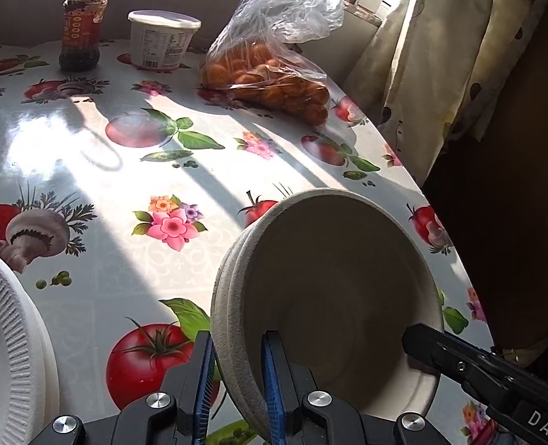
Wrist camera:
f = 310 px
Prompt: What's the z-distance of the spot at (62, 162) from the camera? (Unit: inches)
Response: Estimated at 9.2 inches.

Prompt: Which one is deeper in the image, the spot at (66, 383) or the spot at (50, 305)?
Response: It's the spot at (50, 305).

Prompt: Which of the spot at (291, 6) and the spot at (391, 313) is at the greater distance from the camera?
Response: The spot at (291, 6) is further away.

Prompt: Please tell me whether the spot at (214, 8) or the spot at (277, 313) is farther from the camera.
Response: The spot at (214, 8) sits farther back.

